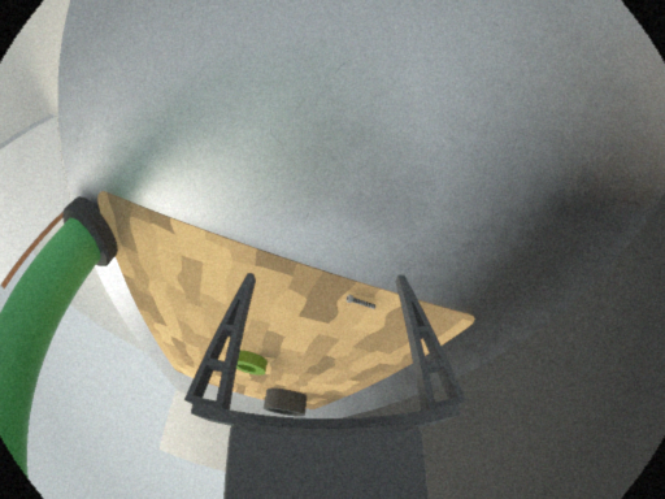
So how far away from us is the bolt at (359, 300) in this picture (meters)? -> It's roughly 0.21 metres from the lens.
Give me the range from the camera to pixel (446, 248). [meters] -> The depth is 0.17 metres.
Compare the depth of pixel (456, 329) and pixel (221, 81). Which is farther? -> Pixel (456, 329).
